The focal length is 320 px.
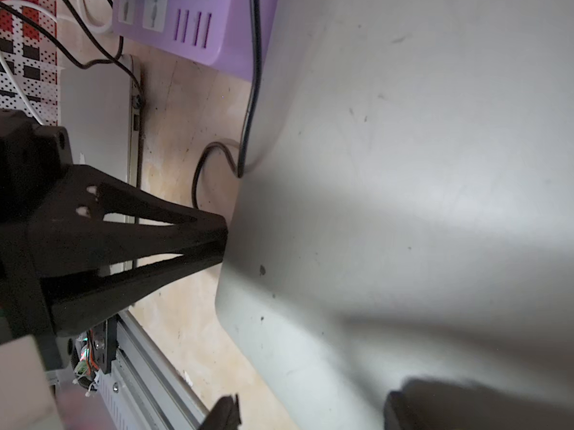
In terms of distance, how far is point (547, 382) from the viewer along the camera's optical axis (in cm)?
6.5

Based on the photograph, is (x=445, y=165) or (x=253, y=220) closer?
(x=445, y=165)

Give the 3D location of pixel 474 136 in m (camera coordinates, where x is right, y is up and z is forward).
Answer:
(0.045, 0.017, 0.076)

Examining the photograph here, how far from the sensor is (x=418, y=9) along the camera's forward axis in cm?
8.7

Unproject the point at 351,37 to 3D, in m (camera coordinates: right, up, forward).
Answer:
(0.020, 0.051, 0.104)

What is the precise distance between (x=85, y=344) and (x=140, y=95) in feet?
0.981

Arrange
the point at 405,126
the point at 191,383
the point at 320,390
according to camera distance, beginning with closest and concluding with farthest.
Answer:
the point at 405,126 → the point at 320,390 → the point at 191,383

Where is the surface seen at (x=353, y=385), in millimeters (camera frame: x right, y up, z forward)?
(22, -53, 103)

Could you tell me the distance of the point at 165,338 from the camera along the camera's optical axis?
0.836ft

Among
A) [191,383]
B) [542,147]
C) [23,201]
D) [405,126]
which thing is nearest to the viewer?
[542,147]

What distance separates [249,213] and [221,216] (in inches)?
1.61

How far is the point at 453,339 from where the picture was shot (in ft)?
0.261

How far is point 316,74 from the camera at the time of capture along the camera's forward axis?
115 millimetres

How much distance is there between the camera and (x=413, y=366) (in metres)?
0.088

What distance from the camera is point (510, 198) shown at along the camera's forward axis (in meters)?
0.070

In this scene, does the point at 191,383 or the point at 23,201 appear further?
the point at 191,383

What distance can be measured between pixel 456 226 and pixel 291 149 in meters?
0.067

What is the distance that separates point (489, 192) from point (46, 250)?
5.95 inches

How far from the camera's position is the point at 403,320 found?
90 millimetres

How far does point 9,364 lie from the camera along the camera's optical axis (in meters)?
0.082

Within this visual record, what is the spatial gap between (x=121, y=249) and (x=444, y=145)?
129mm

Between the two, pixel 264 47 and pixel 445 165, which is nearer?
pixel 445 165

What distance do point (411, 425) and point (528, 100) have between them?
0.077 metres
